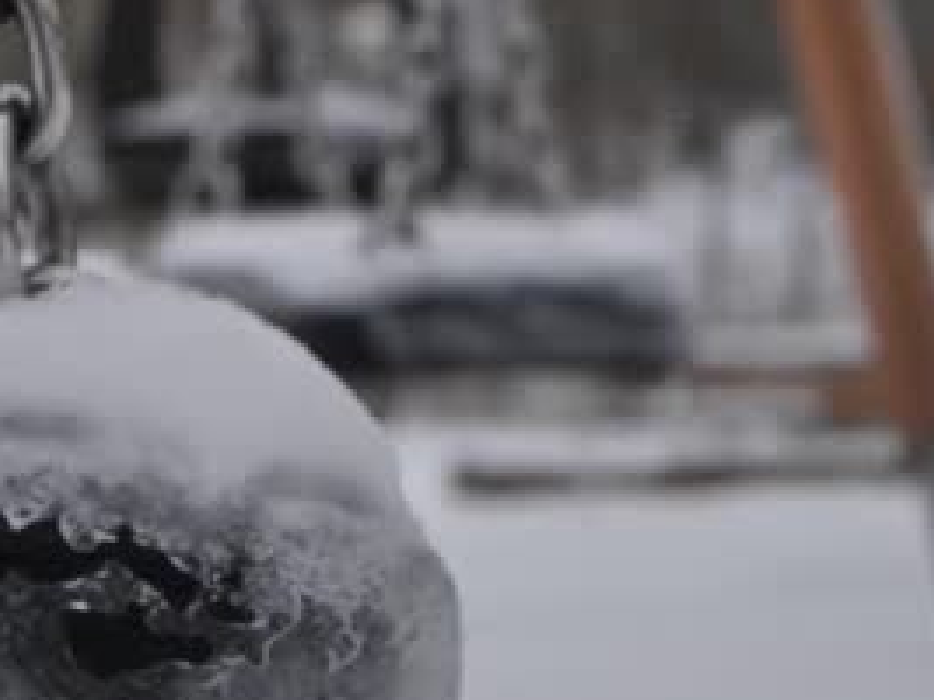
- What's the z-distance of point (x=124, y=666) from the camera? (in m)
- 1.28 meters
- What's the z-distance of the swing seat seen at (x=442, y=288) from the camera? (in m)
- 2.27 meters
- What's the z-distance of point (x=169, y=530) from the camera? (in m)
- 1.28 meters
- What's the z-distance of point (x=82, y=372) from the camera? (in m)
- 1.31 meters
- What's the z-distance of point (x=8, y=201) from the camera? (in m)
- 1.34 meters
